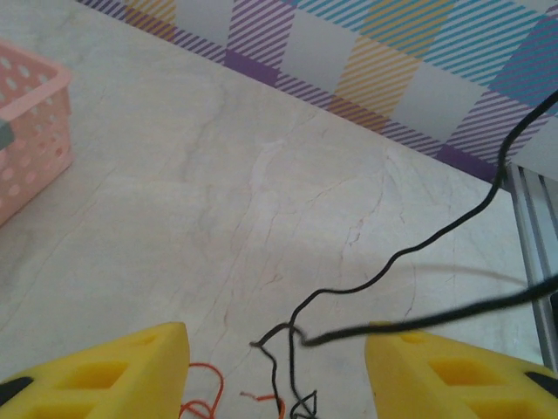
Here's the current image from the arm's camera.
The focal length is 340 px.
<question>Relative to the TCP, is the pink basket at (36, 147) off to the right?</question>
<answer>no</answer>
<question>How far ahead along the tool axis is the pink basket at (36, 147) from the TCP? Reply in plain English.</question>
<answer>The gripper's remaining advance to be level with the pink basket at (36, 147) is 15.7cm.</answer>
